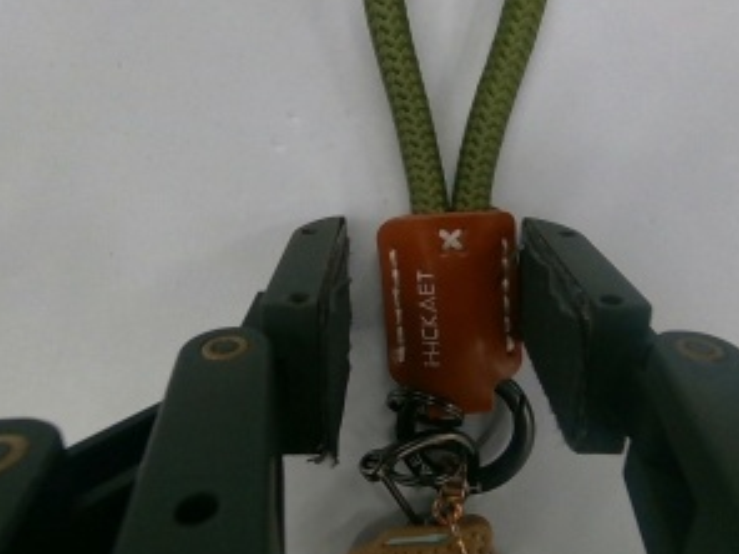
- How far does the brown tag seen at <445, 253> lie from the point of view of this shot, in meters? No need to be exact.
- approx. 0.10 m
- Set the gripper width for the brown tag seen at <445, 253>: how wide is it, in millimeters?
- approx. 25 mm
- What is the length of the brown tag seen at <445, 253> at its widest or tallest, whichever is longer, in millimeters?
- approx. 36 mm
